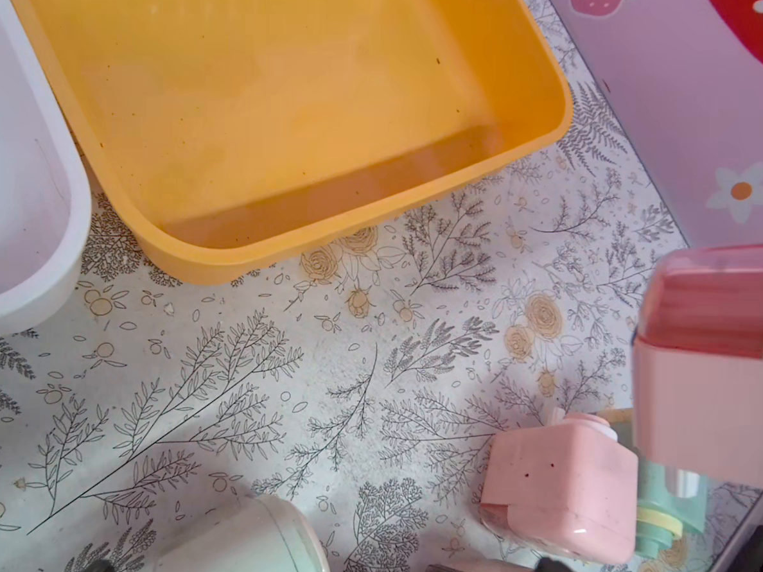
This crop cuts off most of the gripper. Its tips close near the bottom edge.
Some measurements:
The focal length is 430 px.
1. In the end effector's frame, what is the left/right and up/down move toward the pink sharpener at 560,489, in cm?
12.6 cm to the right, 9.5 cm down.
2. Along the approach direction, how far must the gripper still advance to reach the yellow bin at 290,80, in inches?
About 12.0 in.
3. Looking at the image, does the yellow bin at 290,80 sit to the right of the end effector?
No.
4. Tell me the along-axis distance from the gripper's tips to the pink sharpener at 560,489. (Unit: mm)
About 113 mm.
